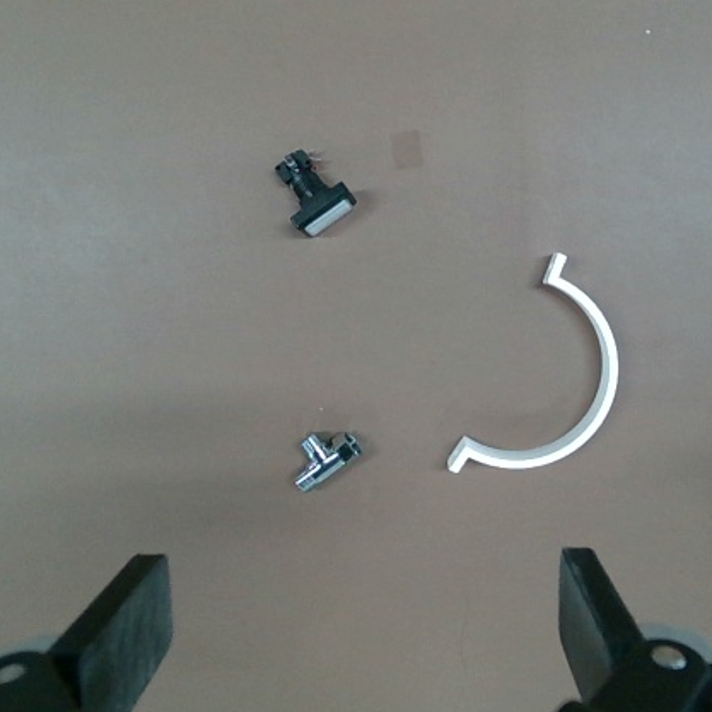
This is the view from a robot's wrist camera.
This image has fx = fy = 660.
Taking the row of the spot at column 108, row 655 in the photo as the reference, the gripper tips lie above it.
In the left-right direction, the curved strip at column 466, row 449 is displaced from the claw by 6 centimetres right.
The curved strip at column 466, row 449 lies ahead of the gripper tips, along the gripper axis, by 36 centimetres.
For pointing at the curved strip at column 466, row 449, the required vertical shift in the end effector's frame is down.
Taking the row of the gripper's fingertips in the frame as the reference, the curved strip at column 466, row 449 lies above it.
